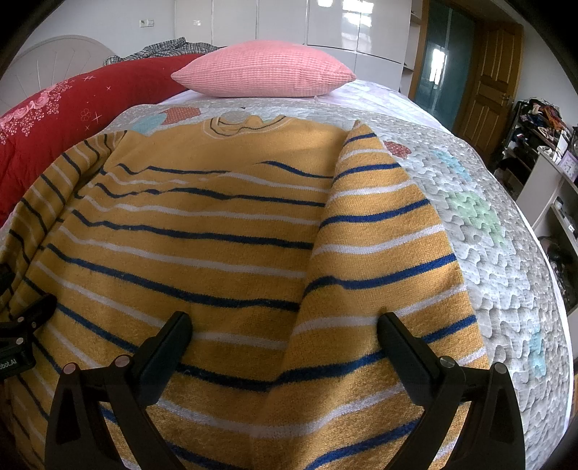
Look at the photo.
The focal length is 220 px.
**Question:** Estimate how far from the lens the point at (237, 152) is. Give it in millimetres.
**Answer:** about 213 mm

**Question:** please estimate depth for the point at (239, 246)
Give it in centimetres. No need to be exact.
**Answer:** about 14 cm

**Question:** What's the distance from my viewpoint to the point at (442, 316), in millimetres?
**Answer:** about 95 mm

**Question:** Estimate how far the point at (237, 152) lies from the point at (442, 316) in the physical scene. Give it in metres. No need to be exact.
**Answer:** about 0.23 m

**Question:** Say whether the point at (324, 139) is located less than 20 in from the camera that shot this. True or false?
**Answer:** true

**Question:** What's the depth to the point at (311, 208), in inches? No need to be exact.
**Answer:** about 6 in

